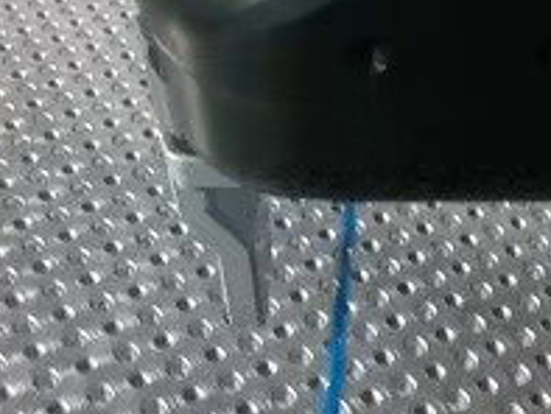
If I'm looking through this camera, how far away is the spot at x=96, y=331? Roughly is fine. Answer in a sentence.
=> That's 32cm.
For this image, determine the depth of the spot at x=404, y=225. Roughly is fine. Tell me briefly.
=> Approximately 38cm.
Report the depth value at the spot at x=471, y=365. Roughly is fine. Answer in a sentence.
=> I'd estimate 32cm.
